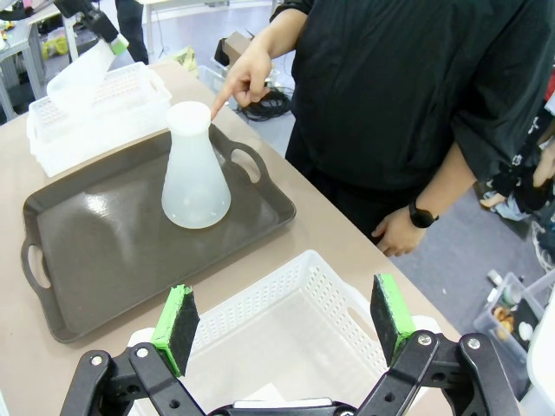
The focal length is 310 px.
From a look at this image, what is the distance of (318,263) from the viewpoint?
1.185ft

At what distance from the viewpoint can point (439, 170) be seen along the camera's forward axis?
0.502 m

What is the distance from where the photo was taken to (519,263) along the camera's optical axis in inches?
58.29

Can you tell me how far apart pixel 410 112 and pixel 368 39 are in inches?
5.12

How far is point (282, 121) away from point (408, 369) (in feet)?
7.305

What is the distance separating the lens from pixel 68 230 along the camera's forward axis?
0.420 meters

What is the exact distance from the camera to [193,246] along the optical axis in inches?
17.14

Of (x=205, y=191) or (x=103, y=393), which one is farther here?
(x=205, y=191)

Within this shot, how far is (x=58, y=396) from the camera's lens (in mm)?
277

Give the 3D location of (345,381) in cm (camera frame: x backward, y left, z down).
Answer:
(-34.3, -8.2, 20.4)

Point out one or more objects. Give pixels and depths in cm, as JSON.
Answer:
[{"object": "dark wristwatch", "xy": [421, 214], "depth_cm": 53.3}]

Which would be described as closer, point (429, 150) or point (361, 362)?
point (361, 362)

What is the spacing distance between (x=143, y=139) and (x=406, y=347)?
1.973ft

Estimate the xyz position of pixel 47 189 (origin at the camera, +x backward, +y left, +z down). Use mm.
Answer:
(-434, 393, -44)

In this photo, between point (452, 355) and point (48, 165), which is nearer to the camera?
point (452, 355)

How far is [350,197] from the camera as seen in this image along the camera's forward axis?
0.660m

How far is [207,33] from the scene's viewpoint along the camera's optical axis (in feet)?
10.462

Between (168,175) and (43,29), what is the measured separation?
179.68 inches
